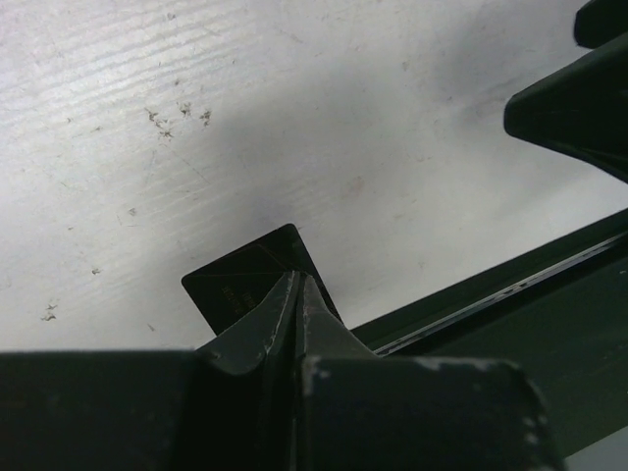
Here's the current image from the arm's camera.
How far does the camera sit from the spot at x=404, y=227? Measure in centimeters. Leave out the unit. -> 17.8
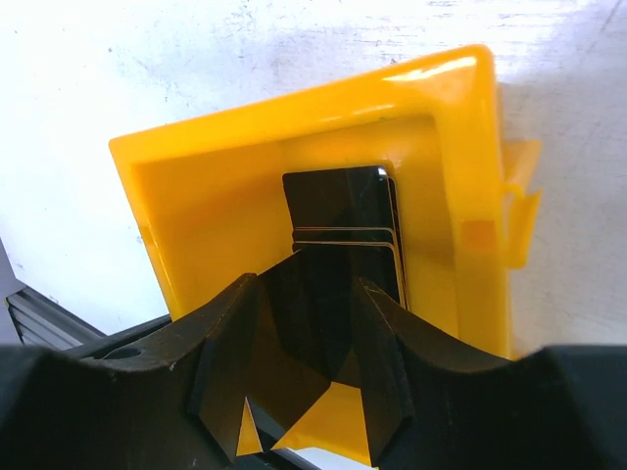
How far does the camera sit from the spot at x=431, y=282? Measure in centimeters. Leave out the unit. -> 16.3
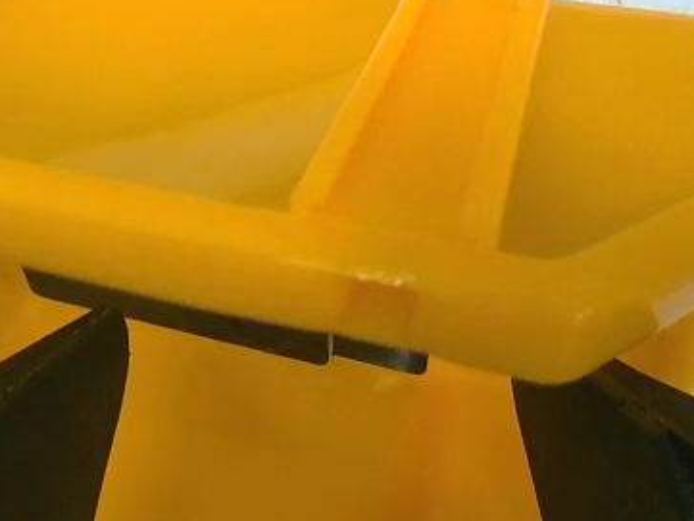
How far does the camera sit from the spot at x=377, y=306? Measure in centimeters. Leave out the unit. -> 7.5
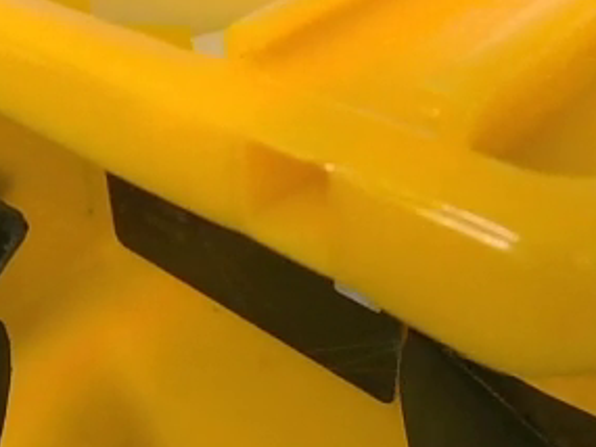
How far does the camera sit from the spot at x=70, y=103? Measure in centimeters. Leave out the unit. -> 7.6
